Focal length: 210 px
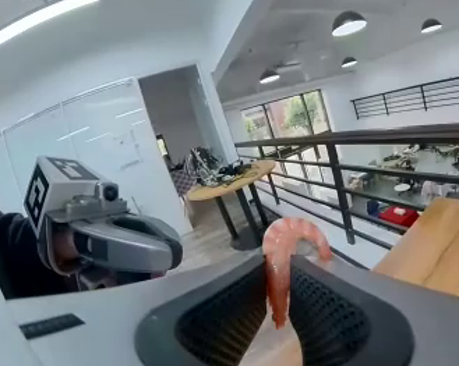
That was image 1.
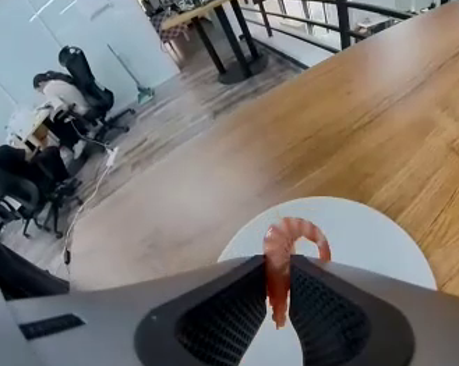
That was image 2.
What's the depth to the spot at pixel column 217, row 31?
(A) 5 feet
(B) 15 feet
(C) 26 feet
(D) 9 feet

(D) 9 feet

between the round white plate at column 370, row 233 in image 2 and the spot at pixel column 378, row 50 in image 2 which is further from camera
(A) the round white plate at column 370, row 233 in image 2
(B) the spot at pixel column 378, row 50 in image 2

(B) the spot at pixel column 378, row 50 in image 2

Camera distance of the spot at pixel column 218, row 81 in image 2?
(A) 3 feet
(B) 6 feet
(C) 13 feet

(B) 6 feet

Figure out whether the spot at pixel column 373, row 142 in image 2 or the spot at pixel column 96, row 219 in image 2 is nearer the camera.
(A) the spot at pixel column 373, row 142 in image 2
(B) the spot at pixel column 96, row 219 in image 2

(A) the spot at pixel column 373, row 142 in image 2

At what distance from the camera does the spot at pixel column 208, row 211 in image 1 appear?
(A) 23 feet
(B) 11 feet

(B) 11 feet

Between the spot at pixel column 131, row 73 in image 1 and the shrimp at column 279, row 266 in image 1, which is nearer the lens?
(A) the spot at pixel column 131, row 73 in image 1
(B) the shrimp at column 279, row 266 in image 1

(B) the shrimp at column 279, row 266 in image 1

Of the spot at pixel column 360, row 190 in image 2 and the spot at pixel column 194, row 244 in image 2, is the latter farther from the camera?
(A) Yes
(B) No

(A) Yes

